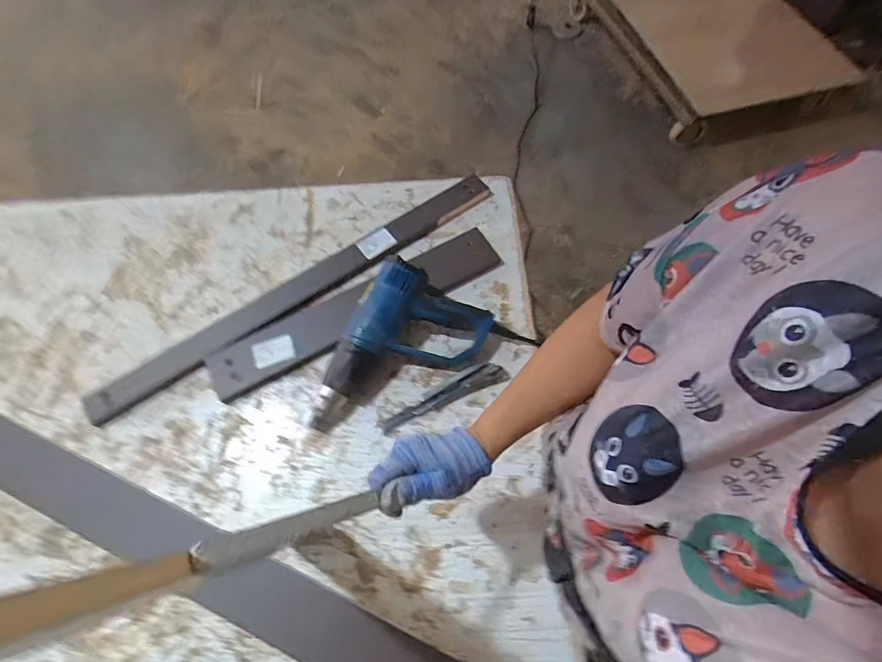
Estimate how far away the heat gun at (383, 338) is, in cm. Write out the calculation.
Edges: (411, 263), (314, 429)
Real span across the line of sight ≈ 28.8 cm
Span in pixels = √((411 − 314)² + (429 − 263)²) = 192 px
Focal length ≈ 430 px
Depth = focal length × real span ÷ span in pixels = 430 × 28.8 ÷ 192 = 64.5 cm
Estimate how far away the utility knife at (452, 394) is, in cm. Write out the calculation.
Edges: (382, 422), (503, 367)
Real span across the line of sight ≈ 20.4 cm
Span in pixels = √((503 − 382)² + (422 − 367)²) = 133 px
Depth = focal length × real span ÷ span in pixels = 430 × 20.4 ÷ 133 = 66.0 cm
